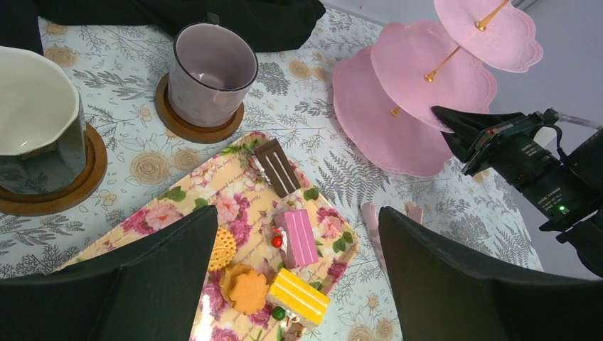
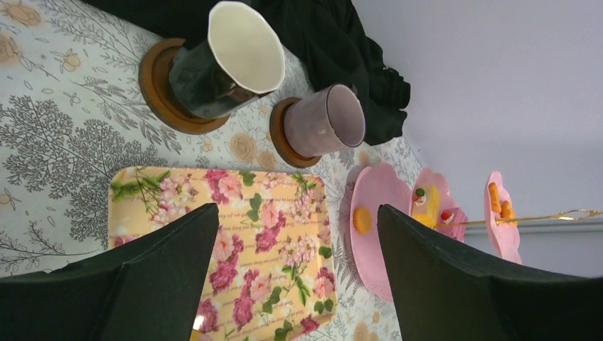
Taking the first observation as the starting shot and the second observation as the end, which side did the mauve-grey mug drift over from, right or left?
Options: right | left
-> left
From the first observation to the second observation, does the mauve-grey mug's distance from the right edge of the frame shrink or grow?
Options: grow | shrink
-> shrink
